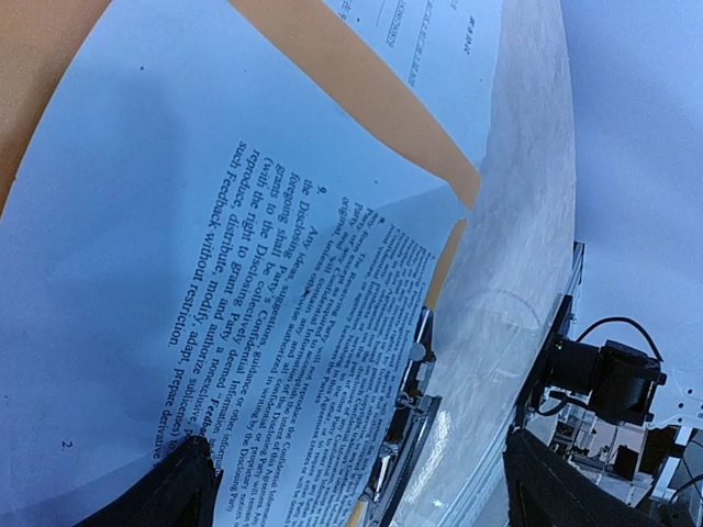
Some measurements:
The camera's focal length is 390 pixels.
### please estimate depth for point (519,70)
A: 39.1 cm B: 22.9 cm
B

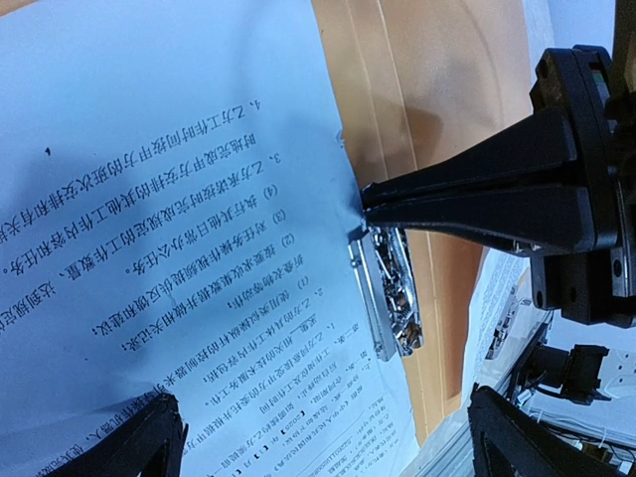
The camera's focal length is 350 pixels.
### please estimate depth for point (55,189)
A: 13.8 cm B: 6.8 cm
B

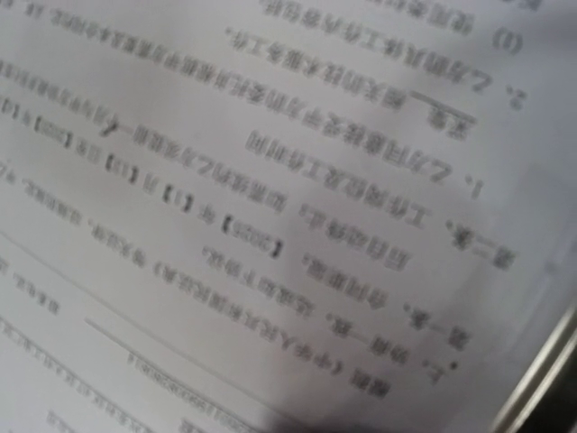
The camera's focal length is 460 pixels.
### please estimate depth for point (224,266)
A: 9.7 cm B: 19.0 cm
A

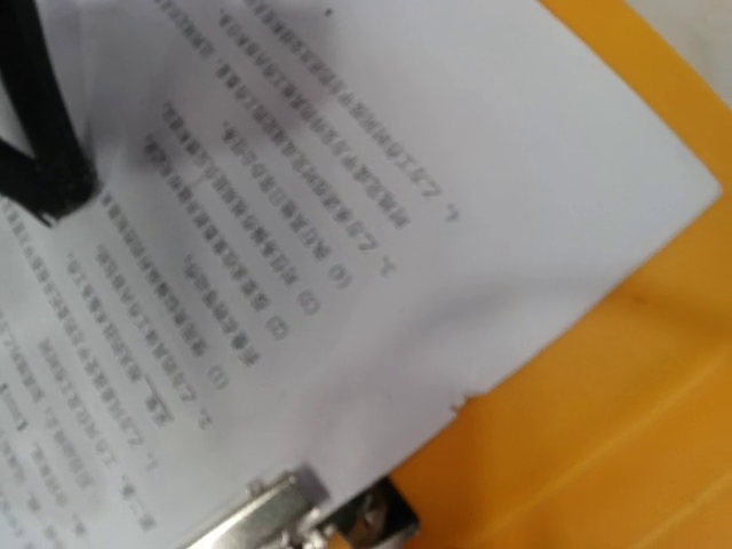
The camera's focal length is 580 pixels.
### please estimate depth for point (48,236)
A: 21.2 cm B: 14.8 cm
B

